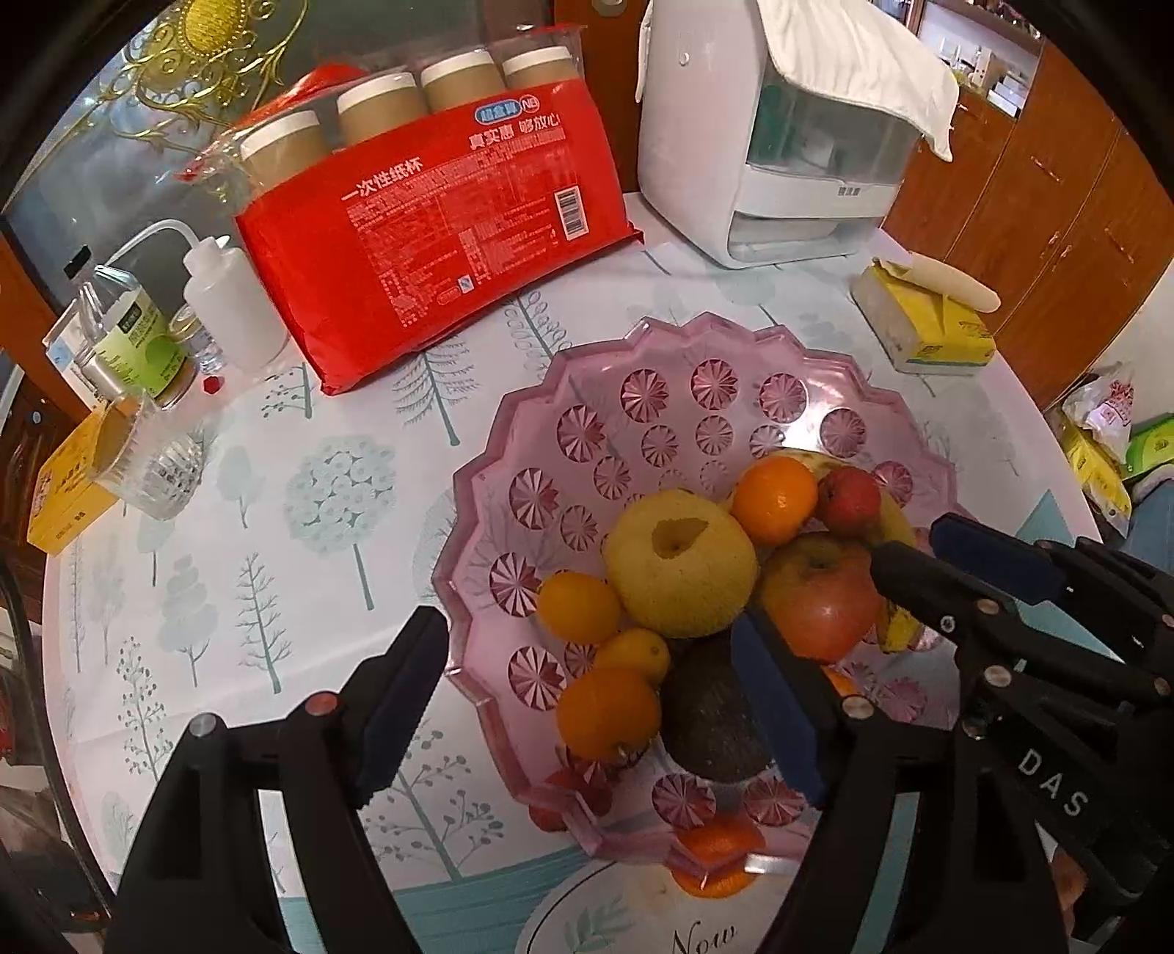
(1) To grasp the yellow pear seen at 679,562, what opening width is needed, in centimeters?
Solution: Roughly 6.9 cm.
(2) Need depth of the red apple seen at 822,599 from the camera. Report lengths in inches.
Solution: It's roughly 7.1 in from the lens.
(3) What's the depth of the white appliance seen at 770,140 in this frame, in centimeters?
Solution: 23.2 cm or so.
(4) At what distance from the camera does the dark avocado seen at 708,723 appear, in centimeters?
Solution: About 14.9 cm.
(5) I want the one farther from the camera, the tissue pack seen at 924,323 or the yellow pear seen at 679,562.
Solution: The tissue pack is further away.
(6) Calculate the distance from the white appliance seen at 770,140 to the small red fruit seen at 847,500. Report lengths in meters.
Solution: About 0.266 m apart.
